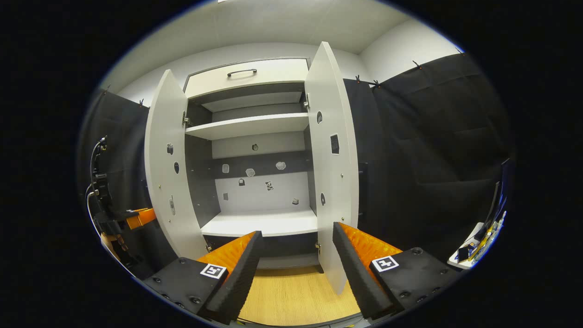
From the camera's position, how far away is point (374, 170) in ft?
1.916

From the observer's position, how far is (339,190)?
0.177m

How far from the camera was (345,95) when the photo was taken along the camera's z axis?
0.140 m

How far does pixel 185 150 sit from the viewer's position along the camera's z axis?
0.274m

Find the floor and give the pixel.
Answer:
[292,298]

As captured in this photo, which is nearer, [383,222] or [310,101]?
[310,101]

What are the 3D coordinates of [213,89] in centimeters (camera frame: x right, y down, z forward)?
(-17.4, -18.9, 26.1)

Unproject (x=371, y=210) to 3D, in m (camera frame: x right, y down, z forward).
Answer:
(0.368, 0.244, 0.585)

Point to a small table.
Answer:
[471,236]

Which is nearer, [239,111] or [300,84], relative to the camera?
[300,84]

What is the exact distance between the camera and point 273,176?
460 mm

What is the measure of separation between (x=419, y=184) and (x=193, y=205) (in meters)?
0.768

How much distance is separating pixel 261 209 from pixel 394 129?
663 mm

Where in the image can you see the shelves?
(248,124)

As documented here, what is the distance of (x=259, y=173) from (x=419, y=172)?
62.0 cm

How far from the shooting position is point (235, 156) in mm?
443

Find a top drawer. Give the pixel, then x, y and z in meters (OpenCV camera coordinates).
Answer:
(246, 73), at (-0.102, -0.233, 0.267)

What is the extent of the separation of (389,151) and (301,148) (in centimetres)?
43.6

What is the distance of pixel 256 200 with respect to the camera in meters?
0.455

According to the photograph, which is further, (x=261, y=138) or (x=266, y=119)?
(x=261, y=138)

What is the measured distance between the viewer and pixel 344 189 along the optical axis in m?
0.161
